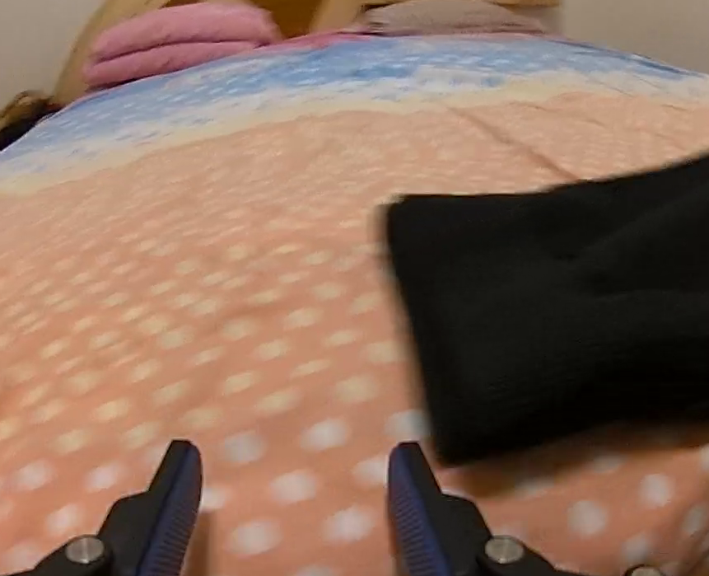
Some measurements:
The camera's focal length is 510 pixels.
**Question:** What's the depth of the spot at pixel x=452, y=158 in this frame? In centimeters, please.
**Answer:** 35.4 cm

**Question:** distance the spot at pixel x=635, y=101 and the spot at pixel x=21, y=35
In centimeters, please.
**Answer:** 200.3 cm

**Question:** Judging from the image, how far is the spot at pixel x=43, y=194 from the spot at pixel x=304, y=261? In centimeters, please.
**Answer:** 32.9 cm

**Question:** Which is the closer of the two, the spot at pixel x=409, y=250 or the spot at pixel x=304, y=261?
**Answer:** the spot at pixel x=409, y=250

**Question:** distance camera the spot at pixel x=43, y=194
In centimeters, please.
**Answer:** 40.6 cm

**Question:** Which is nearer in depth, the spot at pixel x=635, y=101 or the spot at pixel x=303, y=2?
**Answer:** the spot at pixel x=635, y=101

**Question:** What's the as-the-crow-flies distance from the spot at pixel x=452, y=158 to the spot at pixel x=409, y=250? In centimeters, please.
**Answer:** 18.9 cm

